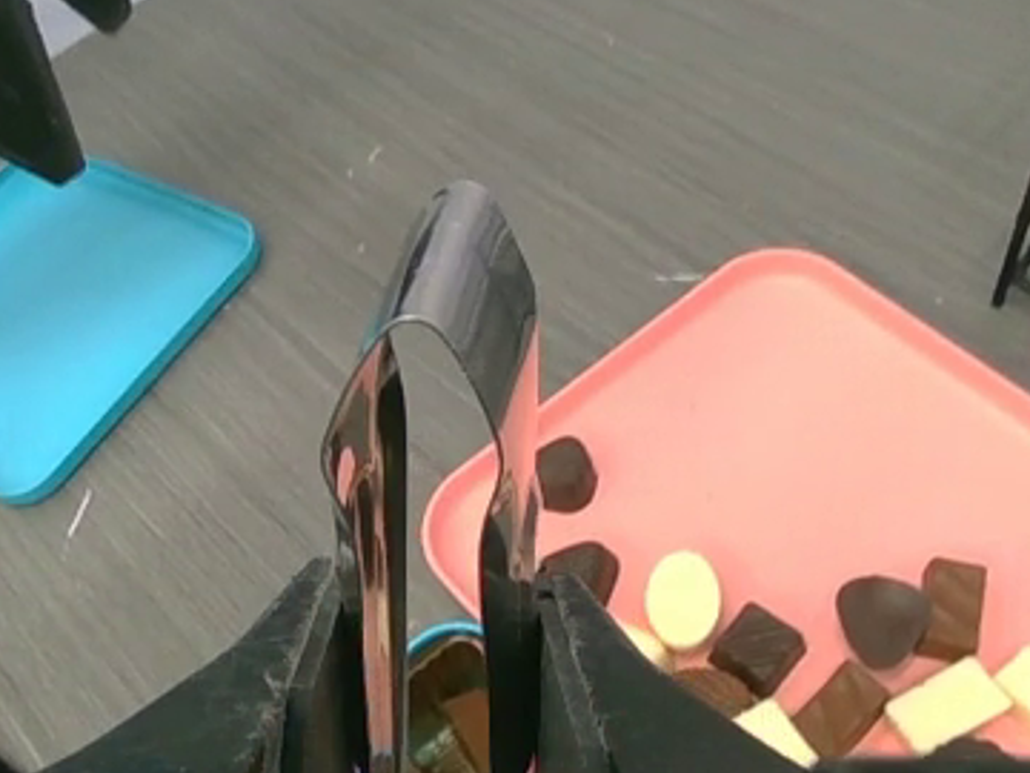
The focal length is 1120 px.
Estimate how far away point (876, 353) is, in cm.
46.6
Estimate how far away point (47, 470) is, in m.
0.517
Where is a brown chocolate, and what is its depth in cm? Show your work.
Location: (756, 645)
Edges: (728, 628), (792, 672)
Apparent size = sqrt((792 - 728)^2 + (672 - 628)^2) = 78 px
True size ≈ 2.6 cm
Distance from the camera = focal length * true size / apparent size = 1120 * 2.6 / 78 = 37.3 cm
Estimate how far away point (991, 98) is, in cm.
53.5
